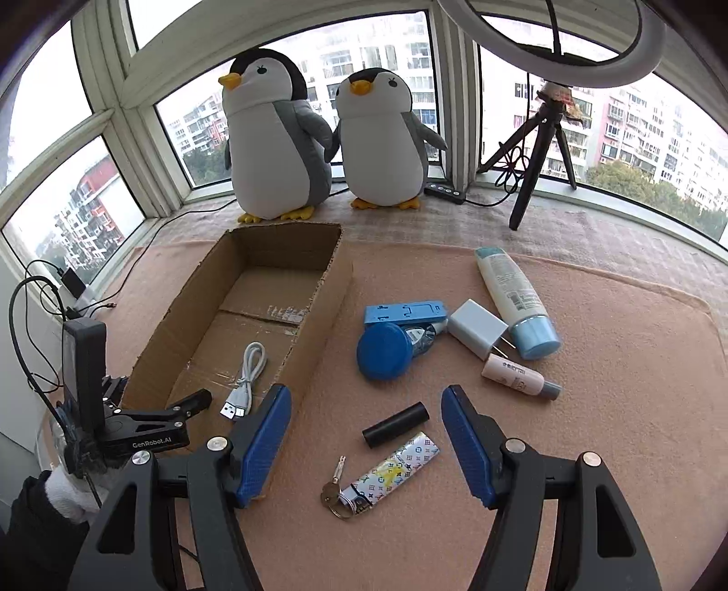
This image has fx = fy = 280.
- How far away does the small pink bottle at <519, 376> sit from the point where this was shot (cm)? Answer in a sentence.
- The camera sees the small pink bottle at <519, 376> at a depth of 19.7 cm.
- Tell me if the blue flat holder at <405, 313> is beyond 10 cm from the camera.
- Yes
- Has the tripod at <537, 150> got more than 17 cm of space between it and the camera?
- Yes
- Is the open cardboard box at <328, 313> nearer to the point the photo was taken from than the black cylinder at <396, 425>?
- No
- Is the distance from the camera to point <540, 274> greater than the distance to the white charger at <478, 327>?
- Yes
